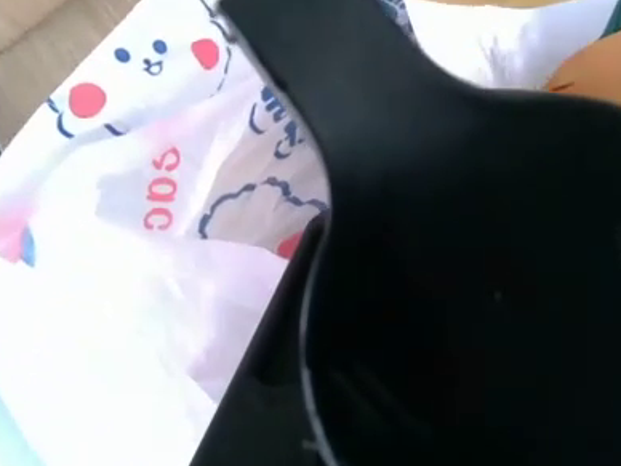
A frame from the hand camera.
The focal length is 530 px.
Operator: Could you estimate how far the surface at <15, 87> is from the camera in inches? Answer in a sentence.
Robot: I'd say 16.2 in.
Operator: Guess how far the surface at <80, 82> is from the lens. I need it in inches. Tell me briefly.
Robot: 8.3 in, roughly.
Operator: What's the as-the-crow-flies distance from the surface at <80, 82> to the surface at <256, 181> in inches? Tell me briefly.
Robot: Looks like 2.9 in.
